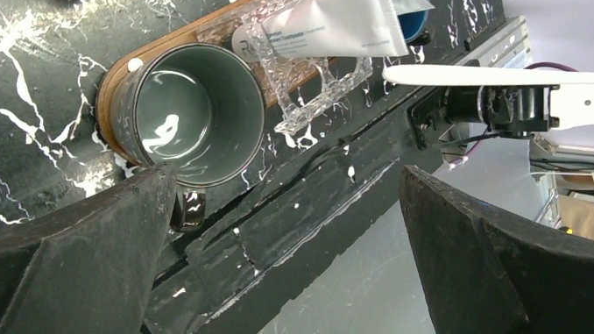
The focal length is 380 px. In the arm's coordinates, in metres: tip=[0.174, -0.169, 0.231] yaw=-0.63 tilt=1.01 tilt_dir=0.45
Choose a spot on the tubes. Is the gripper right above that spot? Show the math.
Tubes: at (339, 23)
Going straight down, the gripper lands at: (146, 142)
Error right in the picture ≈ 0.072 m
Error up in the picture ≈ 0.077 m
Picture right, in the arm's axes = (cos(yaw), sin(yaw)) = (cos(-0.63), sin(-0.63)) = (0.808, -0.589)
Picture up, in the arm's axes = (-sin(yaw), cos(yaw)) = (0.589, 0.808)
Move = error right × picture right + error up × picture up = 0.072 × (0.808, -0.589) + 0.077 × (0.589, 0.808) = (0.104, 0.020) m
New position = tip + move = (0.174, -0.169) + (0.104, 0.020) = (0.278, -0.149) m
Length of the move = √(0.104² + 0.020²) = 0.106 m
Lined up (within 0.02 m)? 0.106 ≥ 0.02, so no
